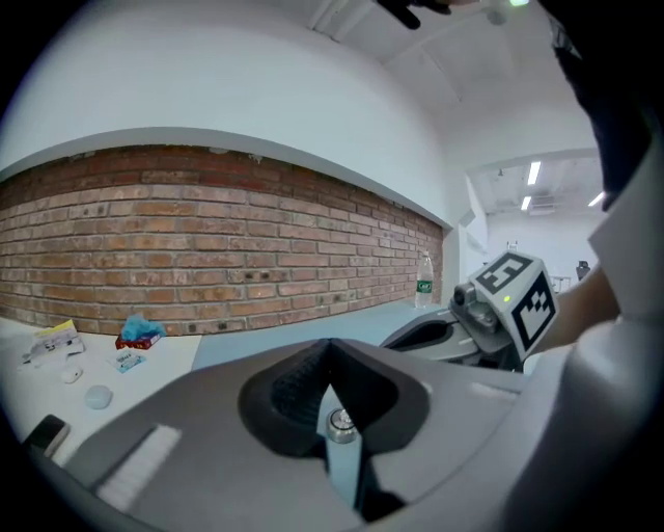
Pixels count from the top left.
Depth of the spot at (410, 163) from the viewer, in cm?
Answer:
In this image, the depth of the spot at (410, 163) is roughly 89.5 cm.
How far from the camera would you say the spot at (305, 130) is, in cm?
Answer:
The range from the camera to the spot at (305, 130) is 48.7 cm.
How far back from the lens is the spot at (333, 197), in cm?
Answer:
Relative to the camera, the spot at (333, 197) sits at a depth of 72.1 cm.
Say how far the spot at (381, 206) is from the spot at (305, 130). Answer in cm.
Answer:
Straight-line distance, the spot at (381, 206) to the spot at (305, 130): 61.2 cm.
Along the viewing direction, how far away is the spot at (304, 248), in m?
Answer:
The depth of the spot at (304, 248) is 0.647 m.
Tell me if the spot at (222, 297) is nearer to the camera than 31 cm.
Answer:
no
